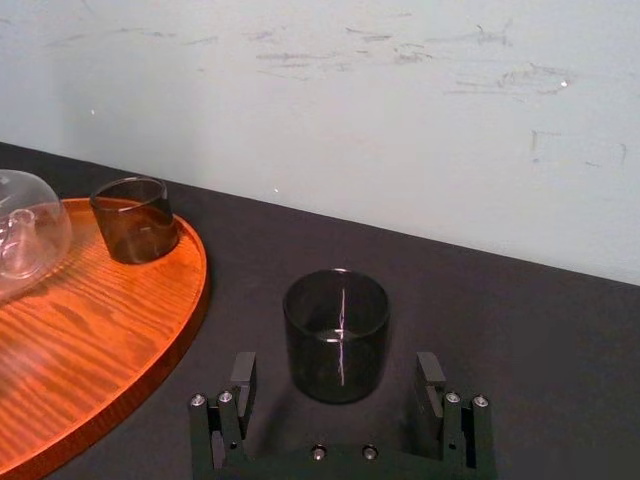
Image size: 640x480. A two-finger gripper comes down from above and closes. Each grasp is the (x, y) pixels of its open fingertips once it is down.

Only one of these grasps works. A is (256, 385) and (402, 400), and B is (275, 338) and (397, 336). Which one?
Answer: B

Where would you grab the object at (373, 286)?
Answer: [[270, 331], [403, 336]]

